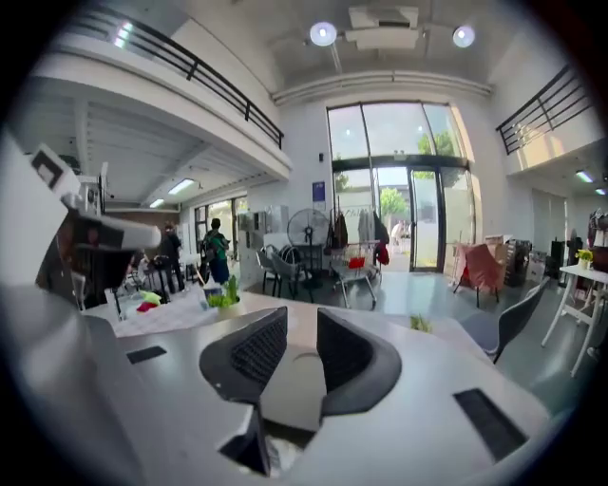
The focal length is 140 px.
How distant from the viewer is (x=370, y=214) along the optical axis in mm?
2610

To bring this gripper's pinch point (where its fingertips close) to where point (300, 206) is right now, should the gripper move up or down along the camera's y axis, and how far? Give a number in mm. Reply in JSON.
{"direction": "up", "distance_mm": 853}

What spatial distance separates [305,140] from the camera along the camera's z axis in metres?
3.157

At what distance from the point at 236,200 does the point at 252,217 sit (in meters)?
1.586

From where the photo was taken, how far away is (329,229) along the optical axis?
10.285 ft

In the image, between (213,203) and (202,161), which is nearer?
(202,161)

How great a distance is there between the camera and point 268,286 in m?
2.764

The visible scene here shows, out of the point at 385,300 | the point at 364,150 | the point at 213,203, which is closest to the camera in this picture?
the point at 385,300

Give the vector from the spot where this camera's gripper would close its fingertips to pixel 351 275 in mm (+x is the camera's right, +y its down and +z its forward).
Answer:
(635, 428, 1753)

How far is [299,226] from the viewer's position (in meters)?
2.932

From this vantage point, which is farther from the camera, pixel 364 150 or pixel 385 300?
pixel 364 150

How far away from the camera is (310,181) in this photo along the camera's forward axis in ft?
10.541

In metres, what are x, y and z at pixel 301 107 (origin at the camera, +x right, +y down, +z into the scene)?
(-0.081, -3.615, 3.077)

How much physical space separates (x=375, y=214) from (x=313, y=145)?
2.222m

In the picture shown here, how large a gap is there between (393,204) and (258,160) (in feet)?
9.663

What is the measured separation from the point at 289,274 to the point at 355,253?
2.842 ft

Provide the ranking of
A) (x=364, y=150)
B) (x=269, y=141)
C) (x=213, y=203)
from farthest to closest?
(x=213, y=203), (x=364, y=150), (x=269, y=141)

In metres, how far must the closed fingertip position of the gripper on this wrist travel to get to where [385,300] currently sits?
2.316

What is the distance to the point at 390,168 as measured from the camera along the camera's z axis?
2.800m

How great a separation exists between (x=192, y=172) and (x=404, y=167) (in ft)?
16.165

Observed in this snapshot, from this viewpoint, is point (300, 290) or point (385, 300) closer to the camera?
point (385, 300)

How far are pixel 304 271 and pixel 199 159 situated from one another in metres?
2.919

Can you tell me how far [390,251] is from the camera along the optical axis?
2983mm

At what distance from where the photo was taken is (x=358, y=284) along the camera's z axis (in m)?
2.657

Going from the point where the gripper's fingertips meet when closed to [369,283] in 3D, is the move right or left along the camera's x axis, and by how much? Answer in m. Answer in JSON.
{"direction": "right", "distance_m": 0.907}

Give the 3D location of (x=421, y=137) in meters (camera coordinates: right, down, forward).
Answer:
(2.787, -2.469, 2.404)

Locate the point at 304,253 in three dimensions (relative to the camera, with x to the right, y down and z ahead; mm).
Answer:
(-3, 307, 3207)
